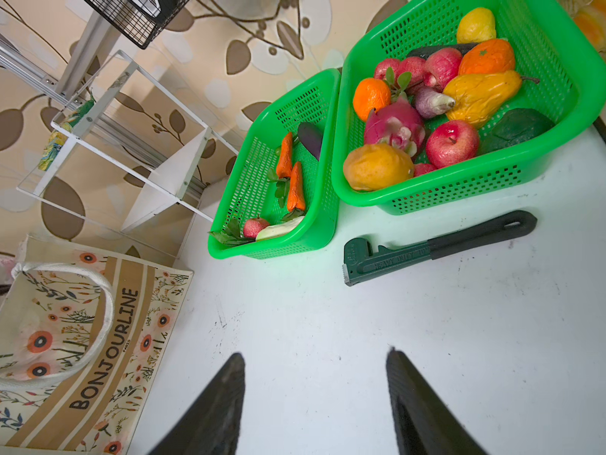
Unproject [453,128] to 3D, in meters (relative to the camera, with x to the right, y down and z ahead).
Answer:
(0.184, -0.113, 0.298)

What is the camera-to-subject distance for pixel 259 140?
62.6 centimetres

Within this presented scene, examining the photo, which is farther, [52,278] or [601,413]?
[52,278]

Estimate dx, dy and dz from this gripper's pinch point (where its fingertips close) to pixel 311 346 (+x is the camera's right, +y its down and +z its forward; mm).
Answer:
(9, 109, 267)

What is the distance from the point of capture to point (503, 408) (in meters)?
0.213

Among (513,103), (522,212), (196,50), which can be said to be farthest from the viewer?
(196,50)

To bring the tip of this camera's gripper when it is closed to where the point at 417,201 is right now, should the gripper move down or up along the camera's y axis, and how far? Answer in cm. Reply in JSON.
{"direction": "up", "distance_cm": 7.8}

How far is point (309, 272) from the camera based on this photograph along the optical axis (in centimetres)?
42.5

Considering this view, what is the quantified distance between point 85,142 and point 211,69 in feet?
0.989

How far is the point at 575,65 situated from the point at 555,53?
3.6 cm

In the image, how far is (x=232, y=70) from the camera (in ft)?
1.910

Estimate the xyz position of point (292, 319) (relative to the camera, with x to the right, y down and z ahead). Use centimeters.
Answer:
(-1.4, 13.4, 40.6)

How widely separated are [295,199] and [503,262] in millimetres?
327

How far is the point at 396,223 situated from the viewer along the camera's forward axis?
0.359 metres

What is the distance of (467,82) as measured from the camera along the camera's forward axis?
0.298 meters

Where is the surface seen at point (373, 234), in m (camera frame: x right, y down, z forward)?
(0.107, 0.010, 0.376)

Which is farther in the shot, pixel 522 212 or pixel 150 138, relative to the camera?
pixel 150 138

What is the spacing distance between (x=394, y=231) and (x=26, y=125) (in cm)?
89.5

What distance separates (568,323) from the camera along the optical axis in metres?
0.208

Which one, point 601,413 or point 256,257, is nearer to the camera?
point 601,413

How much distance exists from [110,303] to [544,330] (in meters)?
0.669

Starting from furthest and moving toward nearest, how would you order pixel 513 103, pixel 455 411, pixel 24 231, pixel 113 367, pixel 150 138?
pixel 150 138 > pixel 24 231 > pixel 113 367 > pixel 513 103 > pixel 455 411

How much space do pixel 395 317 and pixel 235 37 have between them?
57.3 centimetres

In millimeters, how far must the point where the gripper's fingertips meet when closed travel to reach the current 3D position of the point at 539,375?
237

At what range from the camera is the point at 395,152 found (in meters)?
0.280

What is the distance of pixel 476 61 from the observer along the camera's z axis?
324 mm

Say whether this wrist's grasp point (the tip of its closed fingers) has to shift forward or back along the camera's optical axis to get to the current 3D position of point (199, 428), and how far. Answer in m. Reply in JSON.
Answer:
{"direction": "back", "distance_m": 0.032}
